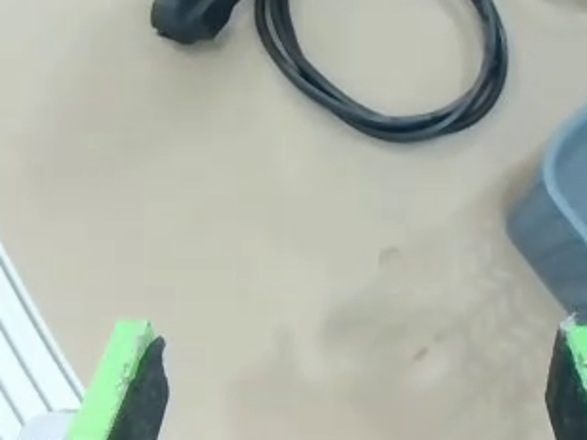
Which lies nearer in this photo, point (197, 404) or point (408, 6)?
point (197, 404)

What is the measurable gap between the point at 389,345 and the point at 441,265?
53 mm

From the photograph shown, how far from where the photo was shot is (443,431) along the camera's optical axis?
36.8 cm

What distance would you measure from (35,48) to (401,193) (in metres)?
0.255

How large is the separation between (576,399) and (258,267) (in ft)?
0.933

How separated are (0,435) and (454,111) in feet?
1.460

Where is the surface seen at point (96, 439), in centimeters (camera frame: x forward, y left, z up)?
(11.3, 3.5, -3.7)

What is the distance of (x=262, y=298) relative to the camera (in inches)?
15.35

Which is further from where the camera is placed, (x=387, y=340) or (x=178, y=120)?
(x=178, y=120)

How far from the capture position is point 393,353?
1.240 ft

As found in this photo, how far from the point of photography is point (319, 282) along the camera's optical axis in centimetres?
38.8

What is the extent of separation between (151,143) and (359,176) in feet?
0.412

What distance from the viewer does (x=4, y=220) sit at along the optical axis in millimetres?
412

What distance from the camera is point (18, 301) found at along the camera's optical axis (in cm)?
54.9

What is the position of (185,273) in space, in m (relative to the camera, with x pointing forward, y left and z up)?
(0.396, 0.062, -0.031)

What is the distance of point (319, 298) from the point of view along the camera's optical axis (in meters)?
0.387

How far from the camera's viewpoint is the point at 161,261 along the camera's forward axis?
39.8cm

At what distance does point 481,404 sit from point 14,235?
29.3cm

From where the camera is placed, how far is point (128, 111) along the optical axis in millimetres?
415

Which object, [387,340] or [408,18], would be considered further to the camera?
[408,18]

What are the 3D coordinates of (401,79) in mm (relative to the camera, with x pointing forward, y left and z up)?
(403, -63, 84)
